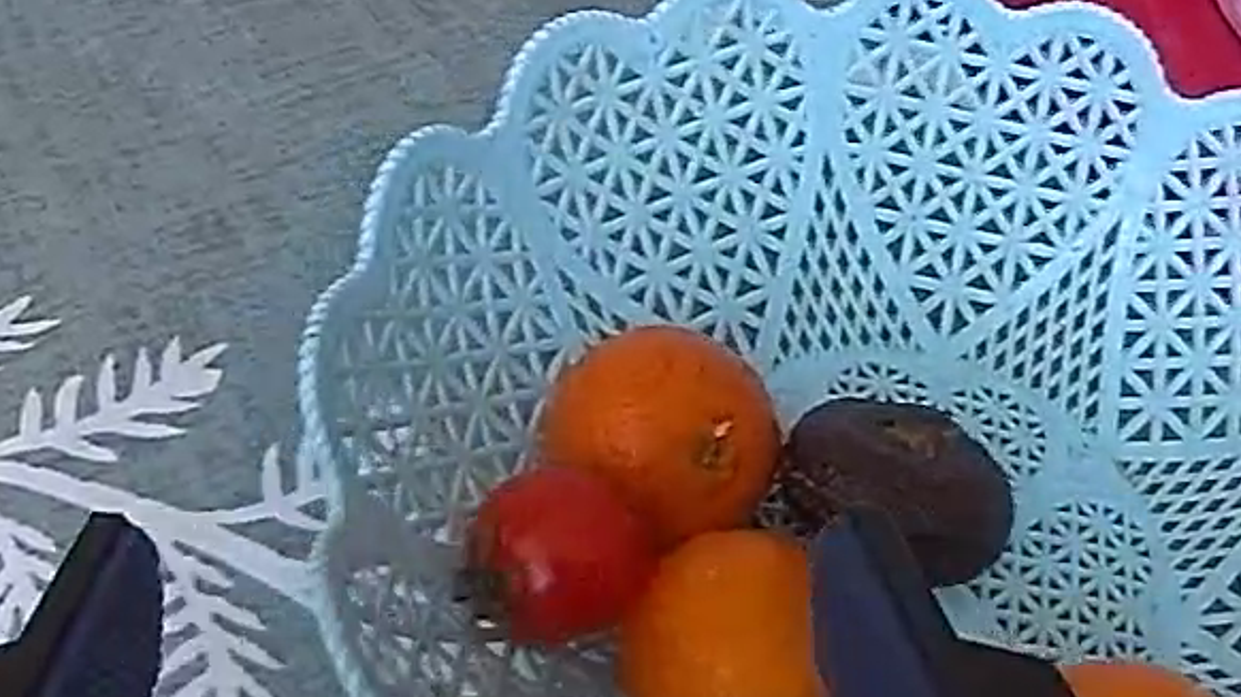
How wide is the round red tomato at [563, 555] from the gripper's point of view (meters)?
0.026 m wide.
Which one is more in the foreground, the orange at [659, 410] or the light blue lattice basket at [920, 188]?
Closer: the orange
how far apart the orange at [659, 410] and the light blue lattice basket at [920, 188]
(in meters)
They're about 0.094 m apart.
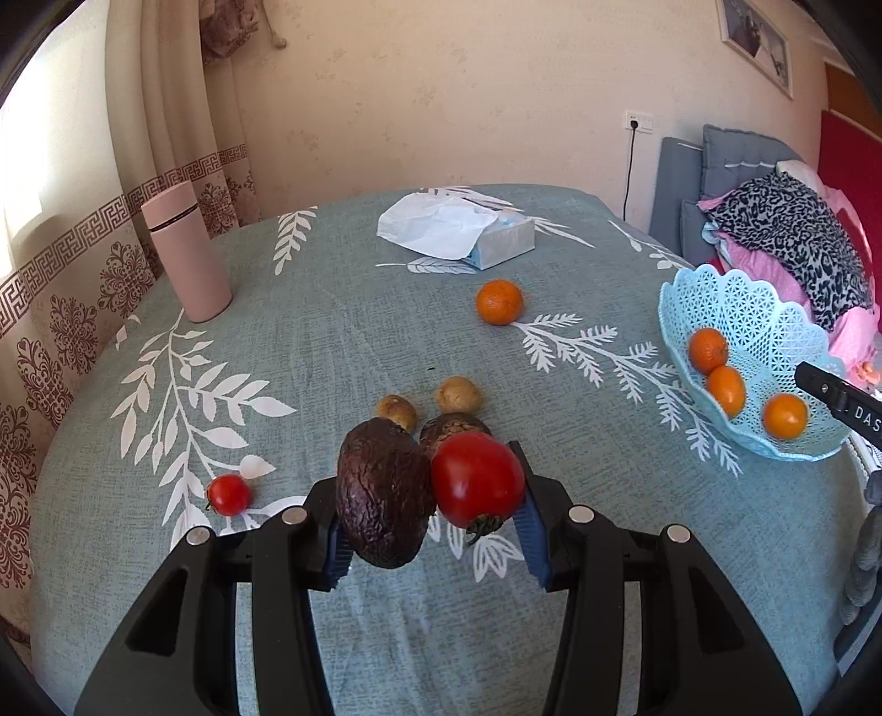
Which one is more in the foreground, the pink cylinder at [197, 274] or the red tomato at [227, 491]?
Closer: the red tomato
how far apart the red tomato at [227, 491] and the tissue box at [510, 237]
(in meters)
They're about 0.349 m apart.
